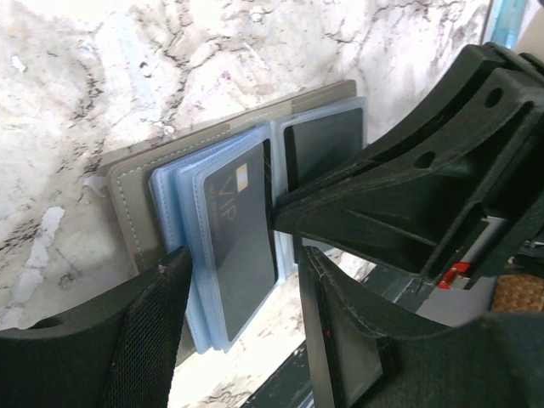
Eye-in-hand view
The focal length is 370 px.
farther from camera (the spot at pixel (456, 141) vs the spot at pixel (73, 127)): The spot at pixel (456, 141).
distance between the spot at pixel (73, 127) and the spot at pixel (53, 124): 0.6cm.
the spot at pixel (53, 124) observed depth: 11.8cm.
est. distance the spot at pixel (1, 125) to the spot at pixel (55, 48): 2.9cm.
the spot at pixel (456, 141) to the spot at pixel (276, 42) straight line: 9.3cm.
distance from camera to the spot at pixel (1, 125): 10.7cm.
